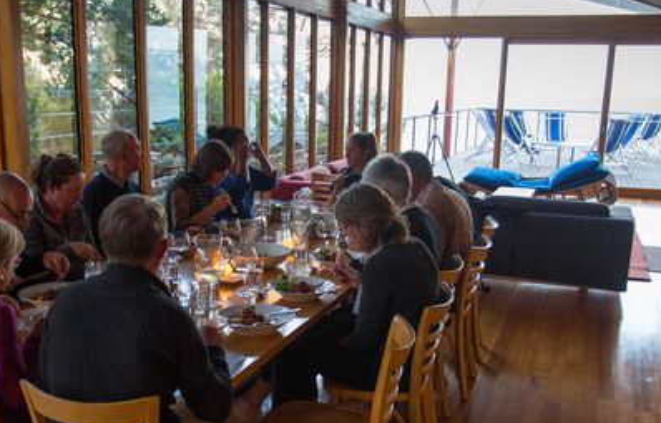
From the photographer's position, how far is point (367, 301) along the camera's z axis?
111 inches

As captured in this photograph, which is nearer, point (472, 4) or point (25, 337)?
point (25, 337)

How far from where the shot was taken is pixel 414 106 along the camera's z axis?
43.2 ft

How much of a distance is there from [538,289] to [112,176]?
3.78 meters

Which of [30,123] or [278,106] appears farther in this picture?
[278,106]

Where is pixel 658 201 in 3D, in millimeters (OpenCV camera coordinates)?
(4762, -120, 11188)

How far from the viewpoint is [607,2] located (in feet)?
37.6

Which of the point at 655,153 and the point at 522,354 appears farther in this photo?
the point at 655,153

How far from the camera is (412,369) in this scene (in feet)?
9.01

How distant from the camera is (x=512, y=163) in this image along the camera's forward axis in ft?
44.7

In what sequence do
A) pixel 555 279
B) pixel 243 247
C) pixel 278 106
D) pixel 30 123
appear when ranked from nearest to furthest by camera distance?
1. pixel 243 247
2. pixel 30 123
3. pixel 555 279
4. pixel 278 106

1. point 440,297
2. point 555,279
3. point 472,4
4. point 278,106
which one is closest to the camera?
point 440,297

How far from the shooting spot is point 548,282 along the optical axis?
19.5 ft

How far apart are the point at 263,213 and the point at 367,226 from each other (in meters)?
2.04

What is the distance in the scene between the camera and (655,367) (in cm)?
449

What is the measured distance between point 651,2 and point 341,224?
9504 mm

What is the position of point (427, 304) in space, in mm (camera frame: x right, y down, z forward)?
(373, 361, 2877)

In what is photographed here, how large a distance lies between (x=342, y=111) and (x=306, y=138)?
3.37 feet

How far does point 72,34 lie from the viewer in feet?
15.8

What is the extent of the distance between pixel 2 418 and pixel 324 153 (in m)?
7.90

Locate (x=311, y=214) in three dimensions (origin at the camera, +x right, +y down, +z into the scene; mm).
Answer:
(-116, 25, 4440)

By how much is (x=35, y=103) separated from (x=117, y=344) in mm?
2973

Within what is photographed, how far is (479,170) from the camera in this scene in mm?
9660
